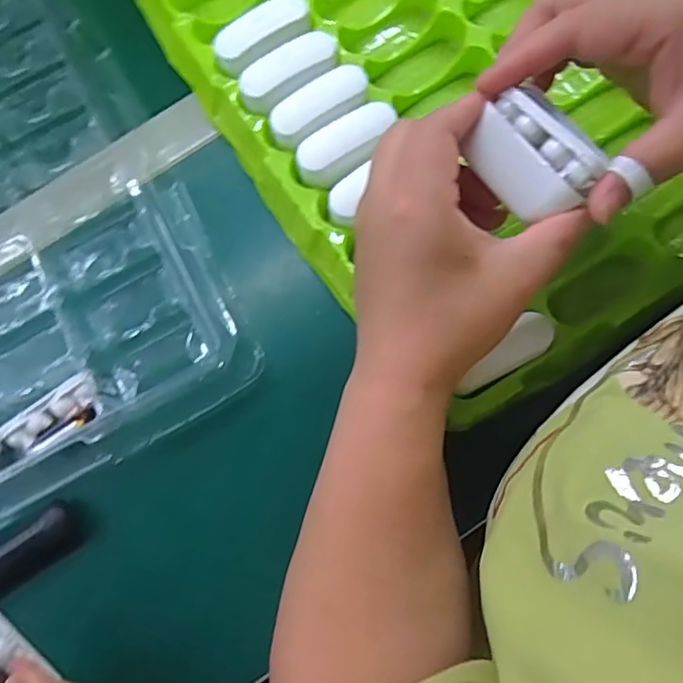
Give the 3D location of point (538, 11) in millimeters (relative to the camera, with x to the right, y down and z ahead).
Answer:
(91, -152, 264)

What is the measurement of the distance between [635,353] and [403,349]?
10.8 centimetres

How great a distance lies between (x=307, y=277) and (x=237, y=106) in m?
0.117

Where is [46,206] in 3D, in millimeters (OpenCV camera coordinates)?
(-196, -89, 380)

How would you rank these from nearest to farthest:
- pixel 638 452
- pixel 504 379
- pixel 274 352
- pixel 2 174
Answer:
pixel 638 452
pixel 504 379
pixel 274 352
pixel 2 174

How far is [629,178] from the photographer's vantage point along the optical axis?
0.842ft

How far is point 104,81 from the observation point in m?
0.399

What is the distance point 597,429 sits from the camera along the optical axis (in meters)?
0.242

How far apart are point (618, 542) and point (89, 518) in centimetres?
29.2

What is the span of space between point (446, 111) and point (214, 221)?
0.176m

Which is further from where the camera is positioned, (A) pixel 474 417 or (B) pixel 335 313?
(B) pixel 335 313

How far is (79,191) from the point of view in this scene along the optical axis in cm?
37.8

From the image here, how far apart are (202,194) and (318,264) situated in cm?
9.1

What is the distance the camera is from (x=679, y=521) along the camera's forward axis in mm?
192

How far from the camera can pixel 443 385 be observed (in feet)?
0.849

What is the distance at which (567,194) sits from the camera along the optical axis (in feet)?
0.866

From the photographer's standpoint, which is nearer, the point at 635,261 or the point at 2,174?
the point at 635,261

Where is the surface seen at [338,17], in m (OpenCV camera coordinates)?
(-0.002, -0.228, 0.402)

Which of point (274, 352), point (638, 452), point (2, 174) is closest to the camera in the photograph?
point (638, 452)

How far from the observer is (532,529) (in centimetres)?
22.6

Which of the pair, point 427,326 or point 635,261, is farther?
point 635,261

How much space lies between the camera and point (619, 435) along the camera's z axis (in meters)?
0.233

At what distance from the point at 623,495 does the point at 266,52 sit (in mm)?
308
